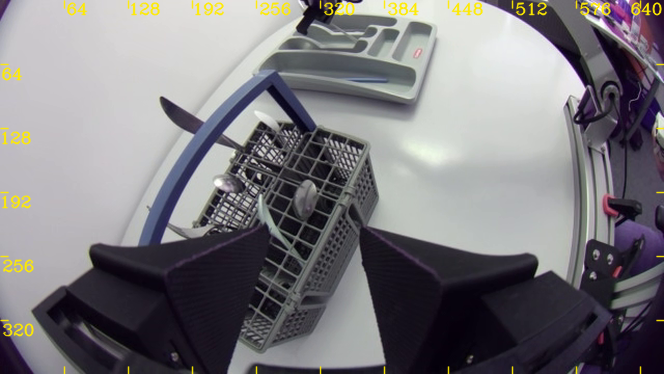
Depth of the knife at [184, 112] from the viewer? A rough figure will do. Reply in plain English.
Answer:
The z-distance from the camera to the knife at [184, 112] is 20 cm.
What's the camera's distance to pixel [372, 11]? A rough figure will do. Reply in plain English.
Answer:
Pixel [372, 11] appears at a camera distance of 61 cm.
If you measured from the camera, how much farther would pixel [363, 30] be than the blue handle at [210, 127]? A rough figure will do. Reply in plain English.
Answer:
The difference in camera distance, pixel [363, 30] minus the blue handle at [210, 127], is 39 cm.
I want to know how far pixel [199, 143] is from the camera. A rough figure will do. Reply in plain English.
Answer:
Pixel [199, 143] has a depth from the camera of 14 cm.
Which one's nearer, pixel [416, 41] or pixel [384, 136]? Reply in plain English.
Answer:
Between pixel [384, 136] and pixel [416, 41], the nearer to the camera turns out to be pixel [384, 136].
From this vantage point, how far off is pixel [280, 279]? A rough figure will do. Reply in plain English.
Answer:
The distance from the camera to pixel [280, 279] is 18 cm.
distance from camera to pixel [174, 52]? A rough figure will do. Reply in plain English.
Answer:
The picture puts pixel [174, 52] at a depth of 50 cm.
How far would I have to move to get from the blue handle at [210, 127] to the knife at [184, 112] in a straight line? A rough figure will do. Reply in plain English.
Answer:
Straight-line distance, the blue handle at [210, 127] to the knife at [184, 112]: 9 cm.
